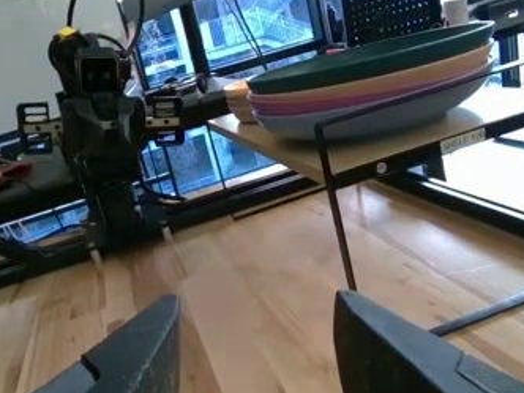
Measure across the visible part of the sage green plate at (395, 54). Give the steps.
True size ≈ 17.1 cm
Opposite edges: (250, 87), (493, 32)
Apparent size = √((493 - 250)² + (87 - 32)²) = 249 px
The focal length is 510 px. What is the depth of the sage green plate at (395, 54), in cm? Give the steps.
Distance = focal length × true size / apparent size = 510 × 17.1 / 249 = 35.0 cm
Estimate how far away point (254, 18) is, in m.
2.182
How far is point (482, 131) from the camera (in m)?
0.347
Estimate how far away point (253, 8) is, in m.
2.173
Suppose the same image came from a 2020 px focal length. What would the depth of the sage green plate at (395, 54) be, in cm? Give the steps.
Distance = focal length × true size / apparent size = 2020 × 17.1 / 249 = 138.7 cm
